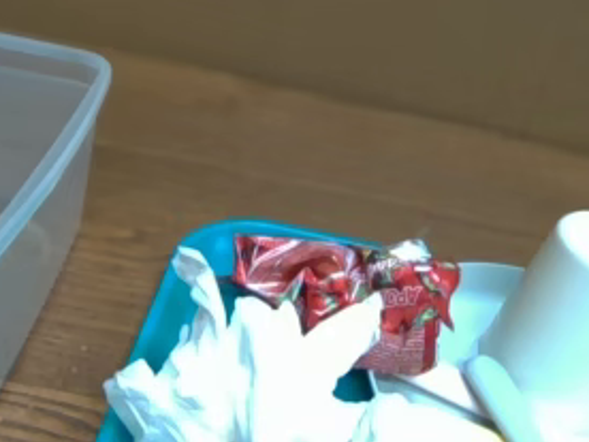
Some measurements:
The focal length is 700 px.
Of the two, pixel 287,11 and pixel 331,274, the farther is pixel 287,11.
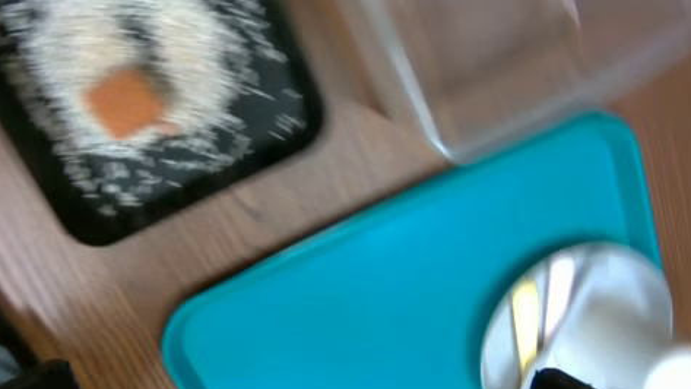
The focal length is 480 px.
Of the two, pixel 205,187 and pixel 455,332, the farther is pixel 455,332.
